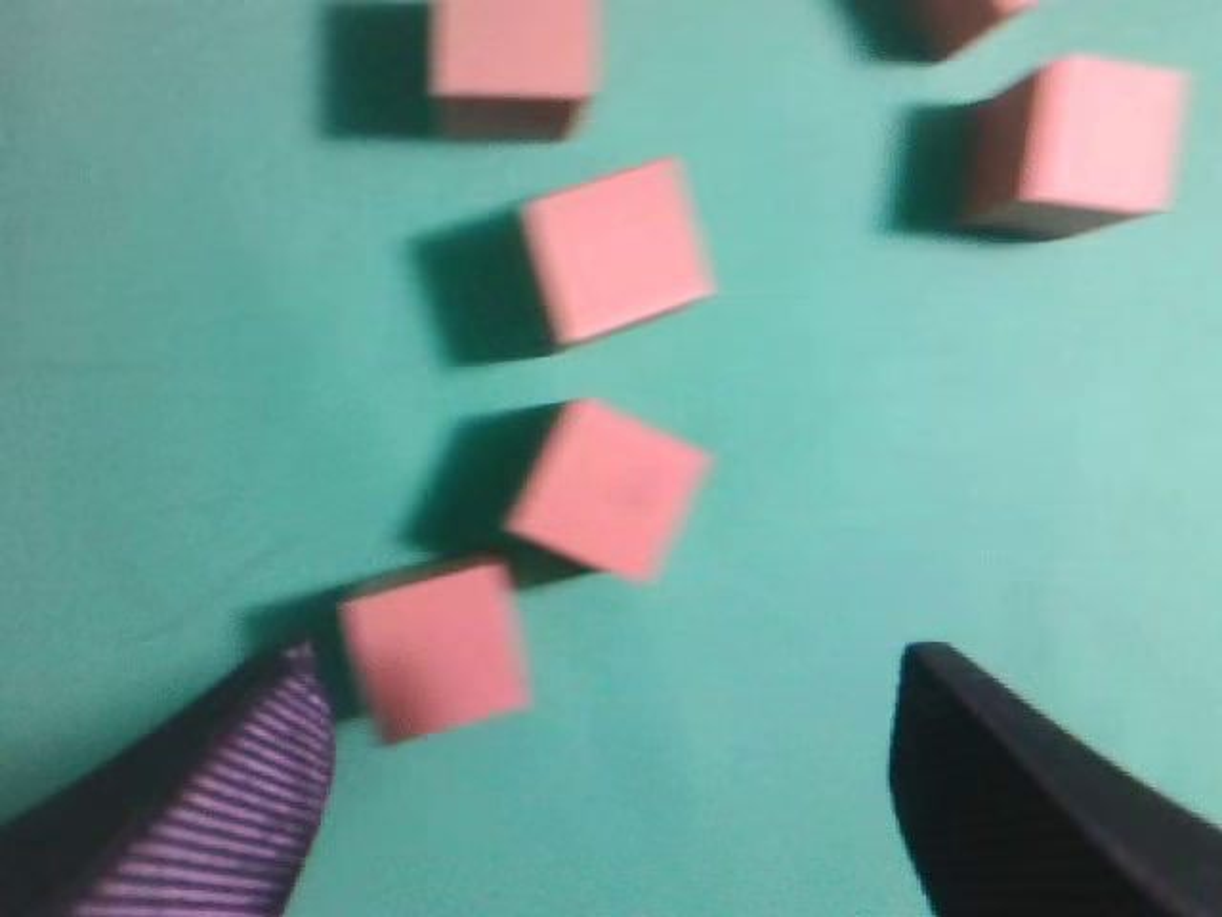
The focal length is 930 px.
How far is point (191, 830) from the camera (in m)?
0.080
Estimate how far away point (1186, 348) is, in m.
0.260
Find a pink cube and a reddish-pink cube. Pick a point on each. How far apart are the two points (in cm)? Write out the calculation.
Pink cube: at (608, 491), depth ≈ 19.7 cm
Reddish-pink cube: at (516, 62), depth ≈ 18.8 cm
Gap in the image plane ≈ 8.9 cm
Depth gap = 19.7 - 18.8 = 0.9 cm
Straight-line distance = √(gap in the image plane² + depth gap²) = √(8.9² + 0.9²) = 8.9 cm
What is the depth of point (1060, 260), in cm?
25.0
